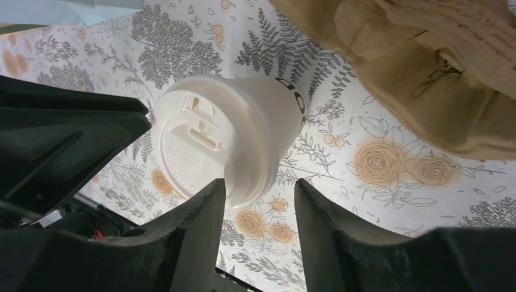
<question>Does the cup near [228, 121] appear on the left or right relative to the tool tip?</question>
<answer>My answer: left.</answer>
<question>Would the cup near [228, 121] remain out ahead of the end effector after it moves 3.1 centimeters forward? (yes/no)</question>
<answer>No</answer>
